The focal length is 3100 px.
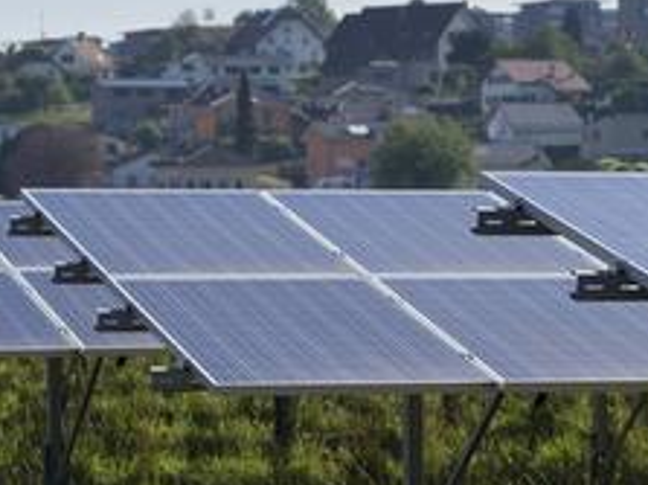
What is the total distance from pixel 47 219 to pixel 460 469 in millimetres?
5265

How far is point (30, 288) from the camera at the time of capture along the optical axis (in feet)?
80.6

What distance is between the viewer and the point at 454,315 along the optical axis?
18.5m

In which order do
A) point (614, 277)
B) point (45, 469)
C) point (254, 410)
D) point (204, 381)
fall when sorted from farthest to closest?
point (254, 410), point (45, 469), point (204, 381), point (614, 277)

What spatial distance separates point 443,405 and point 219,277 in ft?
21.9

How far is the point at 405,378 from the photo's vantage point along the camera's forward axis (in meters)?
16.8

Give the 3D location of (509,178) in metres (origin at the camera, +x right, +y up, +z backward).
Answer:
(0.94, 0.32, -15.65)

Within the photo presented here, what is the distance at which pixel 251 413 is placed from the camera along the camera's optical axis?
2610cm

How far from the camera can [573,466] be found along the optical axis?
21.7 metres

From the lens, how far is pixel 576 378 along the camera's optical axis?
17.3 meters

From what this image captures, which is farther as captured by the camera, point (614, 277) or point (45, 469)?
point (45, 469)

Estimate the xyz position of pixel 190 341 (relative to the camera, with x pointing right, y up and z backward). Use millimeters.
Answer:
(-752, -558, -17596)

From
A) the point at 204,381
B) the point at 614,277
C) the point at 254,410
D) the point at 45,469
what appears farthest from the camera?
the point at 254,410

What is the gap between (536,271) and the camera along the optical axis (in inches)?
795

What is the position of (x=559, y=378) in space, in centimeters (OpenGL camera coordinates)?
(131, -76, -1728)

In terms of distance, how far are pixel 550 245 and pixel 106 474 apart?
379 centimetres

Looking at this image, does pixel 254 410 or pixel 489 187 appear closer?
pixel 489 187

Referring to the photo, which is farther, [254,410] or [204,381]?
[254,410]

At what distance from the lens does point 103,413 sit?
26.4 metres

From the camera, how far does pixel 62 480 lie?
2118cm

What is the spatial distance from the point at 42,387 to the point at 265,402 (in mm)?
3660

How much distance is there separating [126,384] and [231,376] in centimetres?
1203

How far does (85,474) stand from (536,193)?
8027 millimetres
